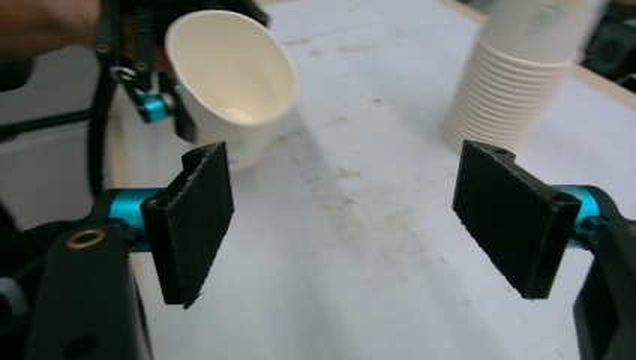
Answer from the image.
<question>What's the distance from my viewpoint to the spot at pixel (x=107, y=32) in inches? Leave out the unit.</question>
<answer>7.3</answer>
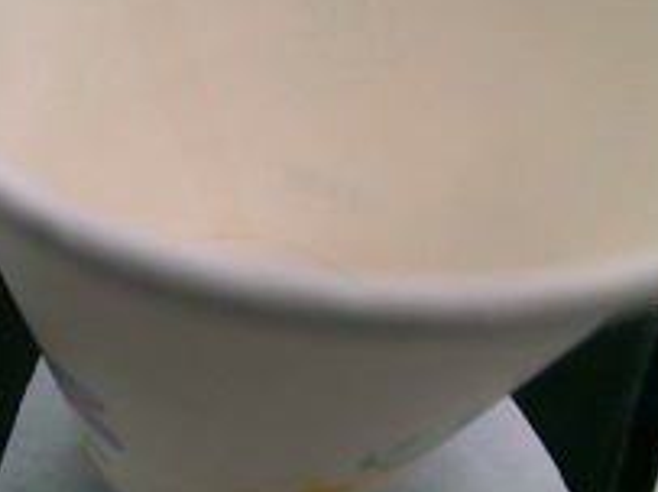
<question>What's the distance from my viewpoint to the spot at pixel (x=494, y=82) in inches? Leave out the unit.</question>
<answer>3.4</answer>
